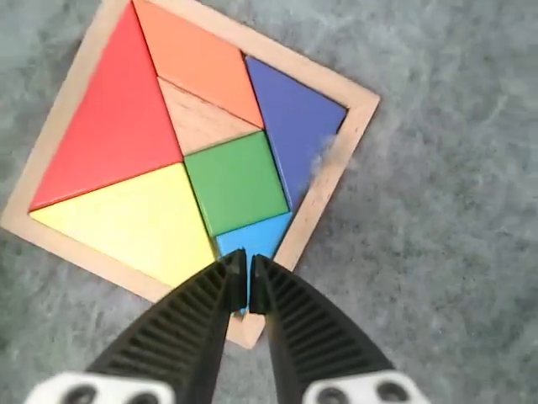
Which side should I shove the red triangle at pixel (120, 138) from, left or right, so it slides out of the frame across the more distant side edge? left
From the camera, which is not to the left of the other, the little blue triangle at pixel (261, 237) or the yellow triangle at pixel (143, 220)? the little blue triangle
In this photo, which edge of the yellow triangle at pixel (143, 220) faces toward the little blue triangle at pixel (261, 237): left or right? right
